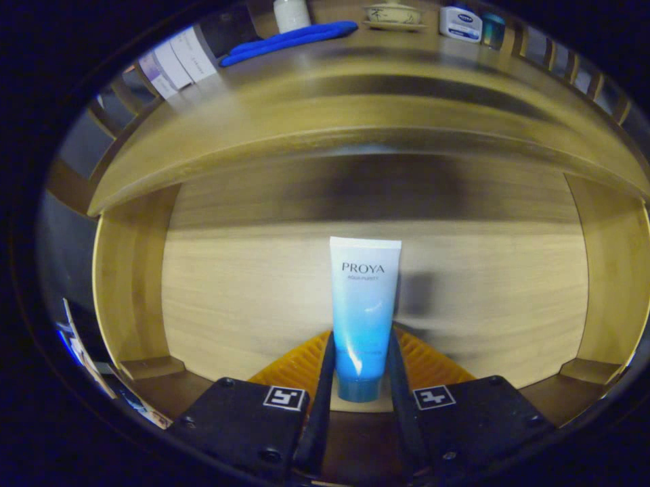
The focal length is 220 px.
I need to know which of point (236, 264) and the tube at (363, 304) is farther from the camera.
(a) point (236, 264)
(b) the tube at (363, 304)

a

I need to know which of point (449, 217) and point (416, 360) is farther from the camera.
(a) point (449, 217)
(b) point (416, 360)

a

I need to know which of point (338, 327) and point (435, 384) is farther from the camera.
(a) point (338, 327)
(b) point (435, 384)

a

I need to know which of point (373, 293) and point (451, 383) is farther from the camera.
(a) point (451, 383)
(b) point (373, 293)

b

